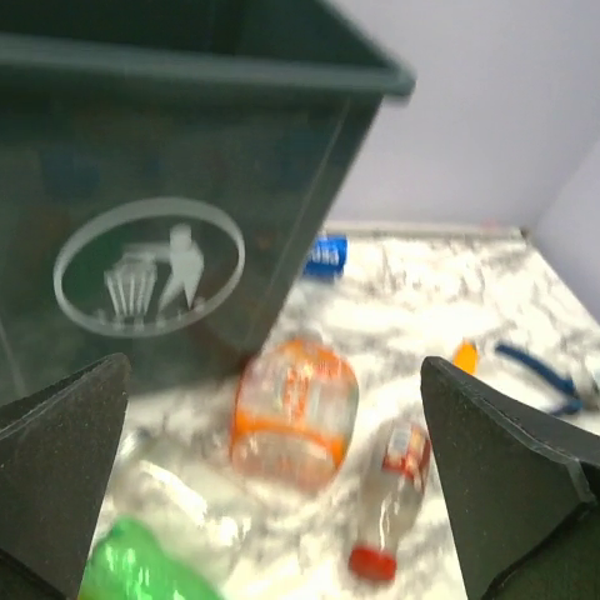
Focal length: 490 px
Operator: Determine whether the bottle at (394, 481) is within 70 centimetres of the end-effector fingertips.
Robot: Yes
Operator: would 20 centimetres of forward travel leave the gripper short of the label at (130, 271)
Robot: No
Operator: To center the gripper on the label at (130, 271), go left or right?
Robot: Left
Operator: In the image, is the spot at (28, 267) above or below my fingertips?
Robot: Above
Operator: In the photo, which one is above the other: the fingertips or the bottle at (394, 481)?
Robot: The fingertips
